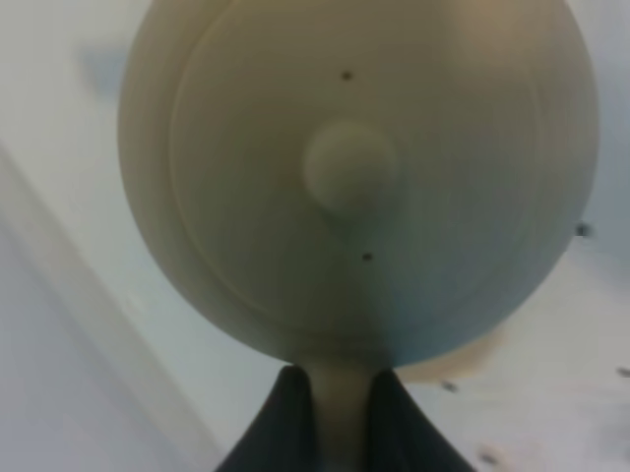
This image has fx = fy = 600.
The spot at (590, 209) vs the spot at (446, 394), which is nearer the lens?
the spot at (590, 209)
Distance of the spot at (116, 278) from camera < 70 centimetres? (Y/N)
Y
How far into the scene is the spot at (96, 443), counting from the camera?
45.9 centimetres
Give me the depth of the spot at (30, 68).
28.6 centimetres
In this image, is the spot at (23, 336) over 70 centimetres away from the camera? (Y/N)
N
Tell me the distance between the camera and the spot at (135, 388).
41.4 centimetres
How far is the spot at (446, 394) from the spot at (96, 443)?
27.9 centimetres
